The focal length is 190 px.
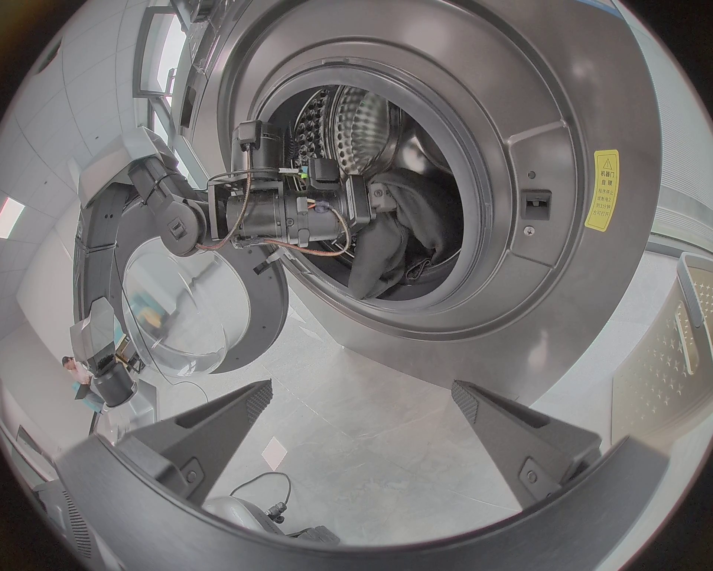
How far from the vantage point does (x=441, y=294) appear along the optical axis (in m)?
0.217

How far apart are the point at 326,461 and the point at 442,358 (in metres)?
0.422

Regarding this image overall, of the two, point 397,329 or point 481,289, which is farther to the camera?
point 397,329

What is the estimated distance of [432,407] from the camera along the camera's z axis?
1.371 feet

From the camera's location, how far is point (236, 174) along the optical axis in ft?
0.495

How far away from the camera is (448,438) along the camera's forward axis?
0.346m

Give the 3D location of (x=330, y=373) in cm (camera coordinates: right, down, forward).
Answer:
(-9.4, 30.0, 61.7)

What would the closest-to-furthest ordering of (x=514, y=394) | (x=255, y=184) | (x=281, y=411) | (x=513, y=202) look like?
(x=513, y=202)
(x=255, y=184)
(x=514, y=394)
(x=281, y=411)

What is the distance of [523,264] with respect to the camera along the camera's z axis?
13.4cm

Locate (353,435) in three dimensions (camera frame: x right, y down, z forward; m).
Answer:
(-0.014, 0.404, 0.437)

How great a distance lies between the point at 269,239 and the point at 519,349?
326 millimetres

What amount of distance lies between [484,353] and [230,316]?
46.1cm

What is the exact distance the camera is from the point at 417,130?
0.314 m

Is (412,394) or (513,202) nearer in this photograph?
(513,202)

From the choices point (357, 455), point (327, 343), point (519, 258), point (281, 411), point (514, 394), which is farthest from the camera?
point (327, 343)

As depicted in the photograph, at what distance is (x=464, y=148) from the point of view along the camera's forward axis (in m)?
0.104

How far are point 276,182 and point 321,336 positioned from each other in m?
0.679

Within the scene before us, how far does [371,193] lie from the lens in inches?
7.71

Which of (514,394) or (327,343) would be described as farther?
(327,343)

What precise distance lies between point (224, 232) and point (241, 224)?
2.9 centimetres

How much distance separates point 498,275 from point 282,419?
71.1cm

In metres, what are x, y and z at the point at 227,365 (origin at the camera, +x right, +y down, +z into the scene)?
(-0.338, 0.209, 0.416)

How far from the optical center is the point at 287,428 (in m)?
0.512
